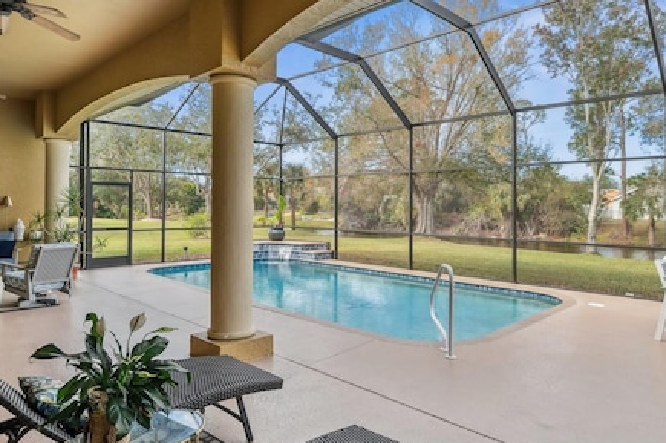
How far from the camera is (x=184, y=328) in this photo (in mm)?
5525

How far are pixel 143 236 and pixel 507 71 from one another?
29.5 ft

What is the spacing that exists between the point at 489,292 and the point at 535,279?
52.1 inches

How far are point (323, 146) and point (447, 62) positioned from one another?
13.4 feet

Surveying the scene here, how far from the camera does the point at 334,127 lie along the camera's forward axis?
1181cm

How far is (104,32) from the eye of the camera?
18.4 feet

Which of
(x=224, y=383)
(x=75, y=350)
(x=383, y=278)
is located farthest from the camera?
(x=383, y=278)

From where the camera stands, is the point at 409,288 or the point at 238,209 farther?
the point at 409,288

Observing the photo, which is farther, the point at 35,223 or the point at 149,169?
the point at 149,169

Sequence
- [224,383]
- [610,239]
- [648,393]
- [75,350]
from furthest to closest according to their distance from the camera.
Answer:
1. [610,239]
2. [75,350]
3. [648,393]
4. [224,383]

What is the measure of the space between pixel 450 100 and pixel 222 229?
7.69m

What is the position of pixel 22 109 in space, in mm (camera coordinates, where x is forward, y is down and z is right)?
(9803, -2325, -6385)

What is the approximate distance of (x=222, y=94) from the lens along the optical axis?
13.9 ft

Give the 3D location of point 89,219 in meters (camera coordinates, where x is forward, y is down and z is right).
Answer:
(10.54, -0.05, -5.36)

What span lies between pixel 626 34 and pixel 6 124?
11707 mm

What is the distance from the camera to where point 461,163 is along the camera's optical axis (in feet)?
35.3

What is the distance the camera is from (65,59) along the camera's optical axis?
6.83m

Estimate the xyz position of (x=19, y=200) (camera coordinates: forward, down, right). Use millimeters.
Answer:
(9880, -463, -6446)

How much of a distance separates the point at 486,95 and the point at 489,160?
4.80 feet

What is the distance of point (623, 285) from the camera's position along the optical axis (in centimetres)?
814

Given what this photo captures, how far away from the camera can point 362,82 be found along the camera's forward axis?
11264 millimetres

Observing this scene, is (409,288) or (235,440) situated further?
(409,288)

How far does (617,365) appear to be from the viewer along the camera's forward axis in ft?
13.7
